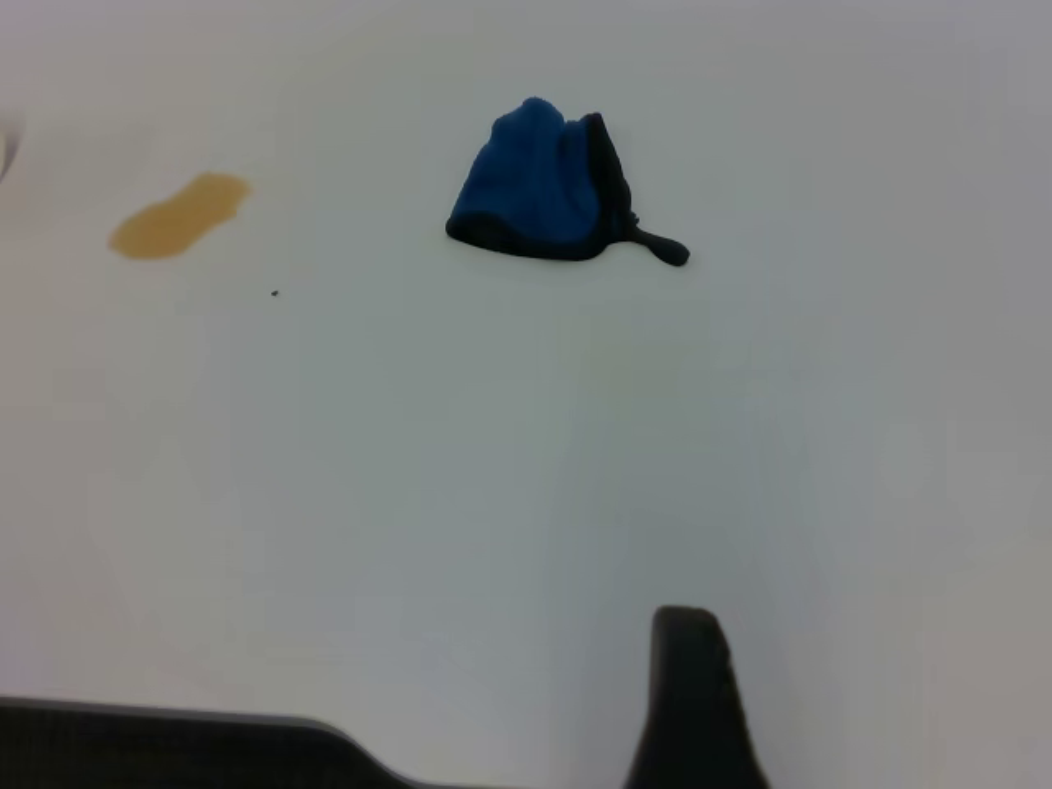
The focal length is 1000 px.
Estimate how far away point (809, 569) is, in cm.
50.2
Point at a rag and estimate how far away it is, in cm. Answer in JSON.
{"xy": [536, 191], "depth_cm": 62.3}
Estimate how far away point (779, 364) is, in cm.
56.9
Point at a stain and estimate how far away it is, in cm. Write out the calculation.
Pixel: (178, 216)
Edges: (122, 254), (245, 181)
Apparent size = sqrt((245 - 122)^2 + (254 - 181)^2) = 143 px
Physical size: about 9.0 cm
Distance from the camera = focal length * physical size / apparent size = 1000 * 9.0 / 143 = 62.9 cm
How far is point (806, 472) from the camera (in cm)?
53.2
